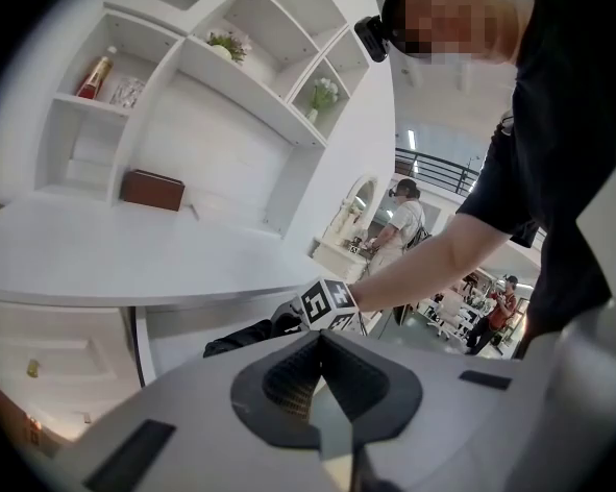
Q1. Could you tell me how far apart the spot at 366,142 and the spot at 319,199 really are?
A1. Approximately 30.0 inches.

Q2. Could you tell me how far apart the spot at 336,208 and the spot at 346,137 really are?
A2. Approximately 25.2 inches.

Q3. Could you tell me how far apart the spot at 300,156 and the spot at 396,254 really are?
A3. Approximately 46.5 inches.

